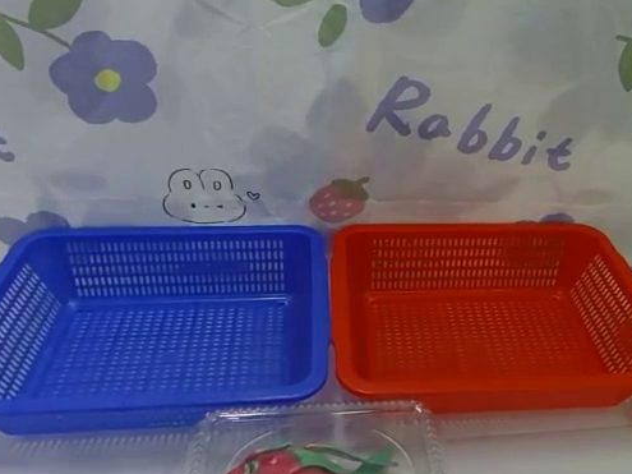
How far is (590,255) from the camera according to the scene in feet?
2.378

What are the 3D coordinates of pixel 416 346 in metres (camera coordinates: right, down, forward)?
(0.123, 0.147, 0.717)

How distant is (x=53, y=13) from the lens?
0.572 metres

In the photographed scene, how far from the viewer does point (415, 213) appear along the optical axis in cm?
72.4

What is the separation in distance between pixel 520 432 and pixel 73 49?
61.3 centimetres

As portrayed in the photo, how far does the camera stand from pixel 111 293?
30.65 inches

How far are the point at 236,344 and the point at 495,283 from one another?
0.340 meters

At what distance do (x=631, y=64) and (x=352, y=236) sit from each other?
14.88 inches

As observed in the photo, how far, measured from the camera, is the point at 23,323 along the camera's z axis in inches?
27.03

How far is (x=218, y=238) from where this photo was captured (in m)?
0.734

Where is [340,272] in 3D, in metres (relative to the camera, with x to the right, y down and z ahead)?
(0.028, 0.044, 0.668)

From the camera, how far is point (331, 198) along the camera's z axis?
0.704 m

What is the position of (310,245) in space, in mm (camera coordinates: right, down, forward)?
(-5, 11, 704)

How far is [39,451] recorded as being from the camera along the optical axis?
2.027ft

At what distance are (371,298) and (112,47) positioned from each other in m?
0.432

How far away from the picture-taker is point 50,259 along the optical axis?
0.732m

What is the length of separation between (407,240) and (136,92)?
0.363m
